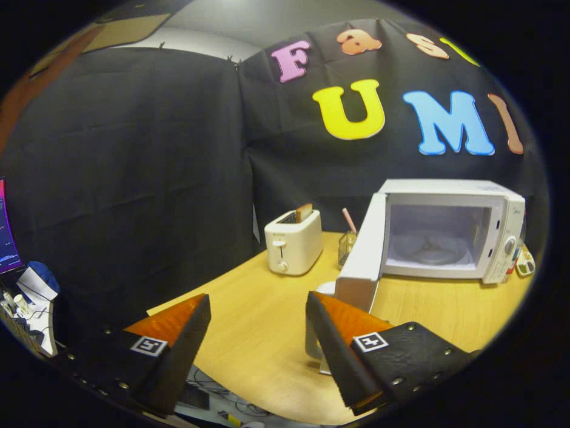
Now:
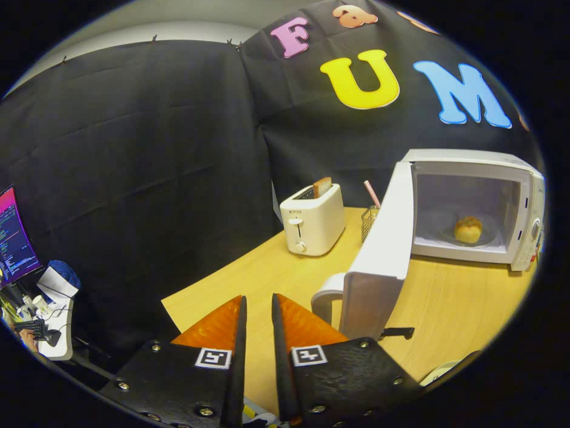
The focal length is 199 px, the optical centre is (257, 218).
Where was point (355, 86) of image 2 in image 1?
[343, 116]
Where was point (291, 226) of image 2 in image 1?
[274, 248]
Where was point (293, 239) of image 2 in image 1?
[275, 259]
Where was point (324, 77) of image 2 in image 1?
[315, 105]
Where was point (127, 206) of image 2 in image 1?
[113, 216]
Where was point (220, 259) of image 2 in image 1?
[198, 276]
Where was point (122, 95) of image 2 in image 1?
[122, 102]
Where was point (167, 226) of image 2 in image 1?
[150, 240]
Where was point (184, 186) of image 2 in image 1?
[169, 202]
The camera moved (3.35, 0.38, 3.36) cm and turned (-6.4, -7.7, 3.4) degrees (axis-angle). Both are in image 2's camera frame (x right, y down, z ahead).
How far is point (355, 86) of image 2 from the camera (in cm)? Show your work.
Same point in image 1: (343, 116)
Lens distortion: too large to triangulate
Depth by eye ≈ 51.9 cm
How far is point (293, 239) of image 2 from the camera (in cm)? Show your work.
Same point in image 1: (275, 259)
Lens distortion: too large to triangulate
Depth by eye ≈ 50.6 cm
